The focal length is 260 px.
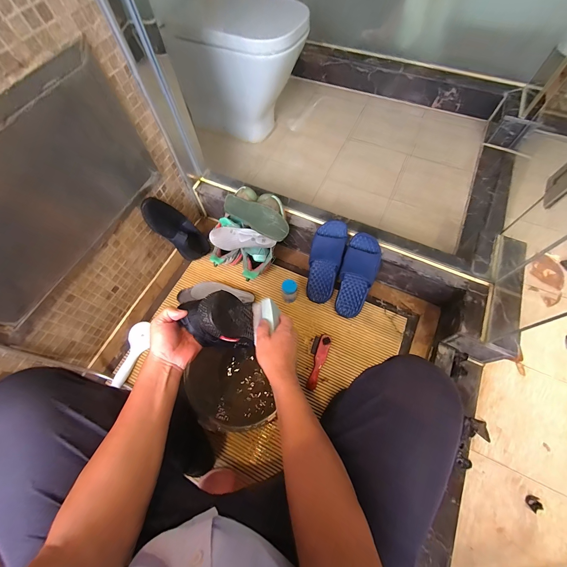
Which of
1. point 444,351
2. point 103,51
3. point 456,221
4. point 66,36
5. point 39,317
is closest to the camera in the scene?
point 66,36

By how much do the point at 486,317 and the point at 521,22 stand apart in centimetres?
135.8

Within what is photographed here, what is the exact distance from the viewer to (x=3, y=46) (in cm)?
45.1

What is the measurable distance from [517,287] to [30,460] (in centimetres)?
112.3

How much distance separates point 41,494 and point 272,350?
361 mm

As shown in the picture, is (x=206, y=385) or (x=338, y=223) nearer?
(x=206, y=385)

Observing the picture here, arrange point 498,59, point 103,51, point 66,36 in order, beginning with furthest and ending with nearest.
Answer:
point 498,59 > point 103,51 > point 66,36

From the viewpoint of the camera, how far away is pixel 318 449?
0.351 m

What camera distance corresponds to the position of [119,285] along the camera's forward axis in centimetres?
87.3

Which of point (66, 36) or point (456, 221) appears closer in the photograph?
point (66, 36)

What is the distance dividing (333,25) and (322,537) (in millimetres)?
1935

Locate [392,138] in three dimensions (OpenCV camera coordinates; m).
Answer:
(0.538, -0.716, 1.296)

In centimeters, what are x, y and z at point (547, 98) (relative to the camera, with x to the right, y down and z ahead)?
(106.2, -74.7, 105.8)

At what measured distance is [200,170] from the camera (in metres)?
0.994

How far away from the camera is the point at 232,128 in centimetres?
121.0

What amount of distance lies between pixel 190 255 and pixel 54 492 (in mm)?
753

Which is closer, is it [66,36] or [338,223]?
[66,36]

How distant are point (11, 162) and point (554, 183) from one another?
1.249m

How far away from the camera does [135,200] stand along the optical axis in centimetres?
80.0

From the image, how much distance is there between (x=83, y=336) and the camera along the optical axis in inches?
32.32

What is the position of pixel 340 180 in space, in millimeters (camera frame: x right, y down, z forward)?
(256, -463, 1179)

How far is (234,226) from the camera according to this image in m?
0.881

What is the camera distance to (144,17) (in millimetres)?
635
